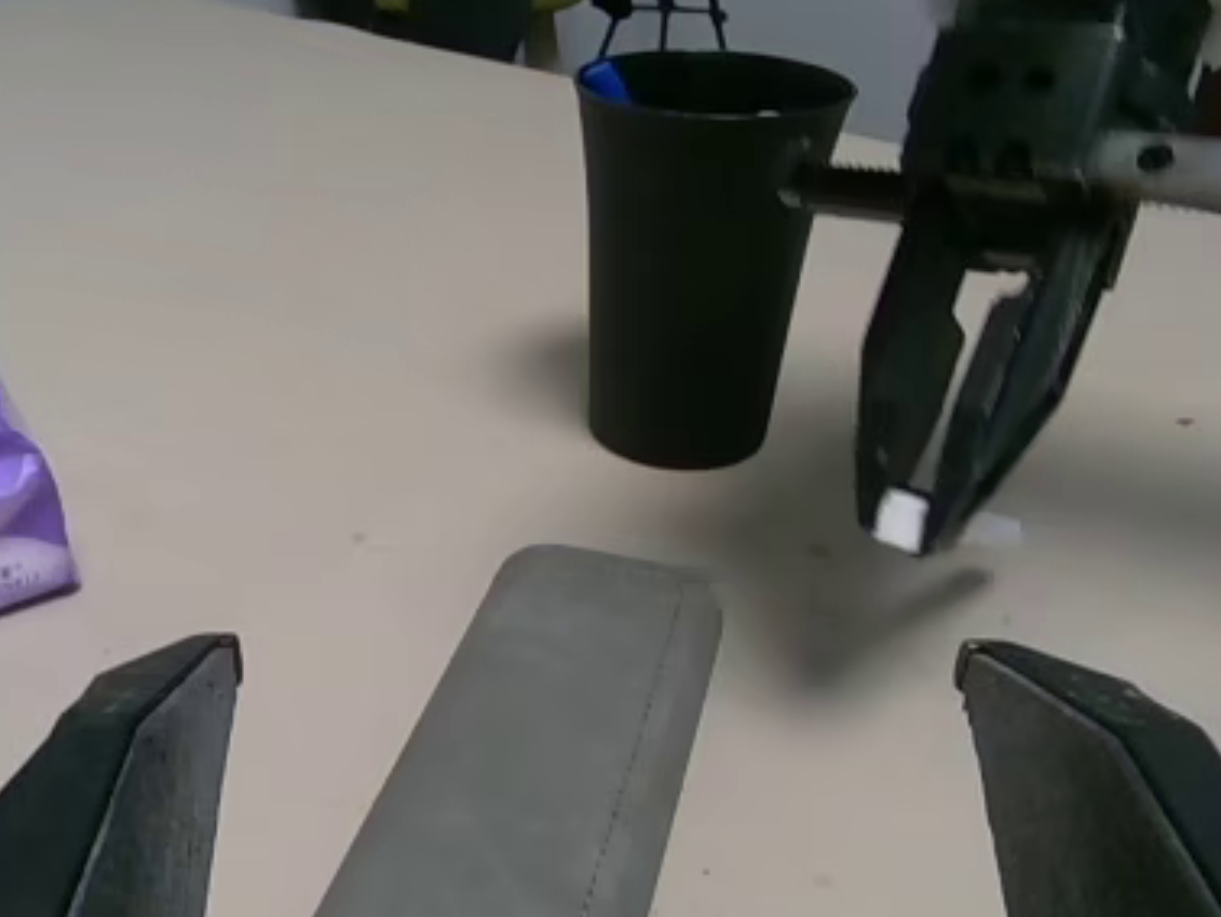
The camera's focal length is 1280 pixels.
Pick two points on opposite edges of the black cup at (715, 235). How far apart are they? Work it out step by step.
Physical size ≈ 13.1 cm
Endpoints: (715, 53), (715, 464)
Apparent size = 464 - 53 = 411 px
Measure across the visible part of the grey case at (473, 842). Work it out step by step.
Physical size ≈ 5.6 cm
Endpoints: (370, 813), (654, 893)
Apparent size = √((654 - 370)² + (893 - 813)²) = 295 px
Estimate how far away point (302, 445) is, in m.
0.420
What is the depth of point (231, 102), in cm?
79.4
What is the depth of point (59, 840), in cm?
8.5
